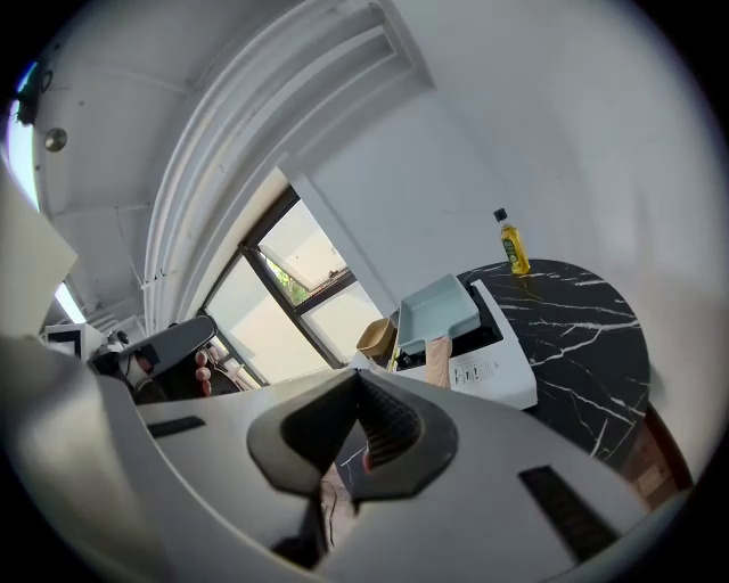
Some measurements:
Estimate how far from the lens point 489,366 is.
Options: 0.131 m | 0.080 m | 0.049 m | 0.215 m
0.215 m
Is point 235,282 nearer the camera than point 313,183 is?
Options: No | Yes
No
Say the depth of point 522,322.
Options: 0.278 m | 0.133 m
0.278 m
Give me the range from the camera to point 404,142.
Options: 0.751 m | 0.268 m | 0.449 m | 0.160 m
0.751 m
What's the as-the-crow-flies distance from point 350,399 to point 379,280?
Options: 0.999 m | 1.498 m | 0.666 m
0.999 m
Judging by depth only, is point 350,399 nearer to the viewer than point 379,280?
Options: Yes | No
Yes
